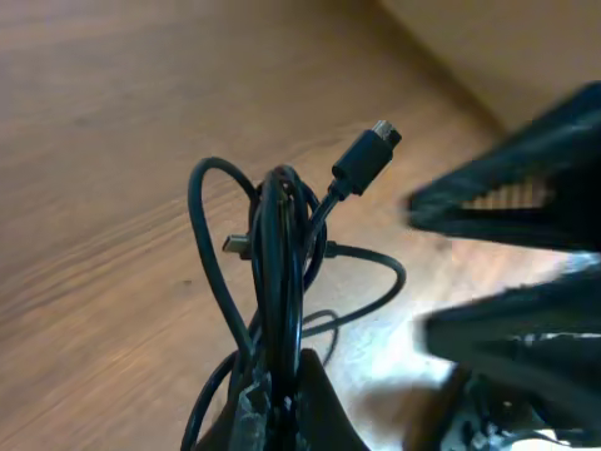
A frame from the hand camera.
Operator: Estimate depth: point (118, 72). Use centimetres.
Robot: 47.3 cm
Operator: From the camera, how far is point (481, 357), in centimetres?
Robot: 11.8 cm
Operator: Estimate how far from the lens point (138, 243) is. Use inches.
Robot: 15.1 in
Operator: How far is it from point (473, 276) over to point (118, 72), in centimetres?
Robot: 53.0 cm
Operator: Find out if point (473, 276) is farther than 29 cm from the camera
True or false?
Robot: true
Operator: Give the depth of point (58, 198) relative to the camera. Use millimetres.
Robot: 371 mm
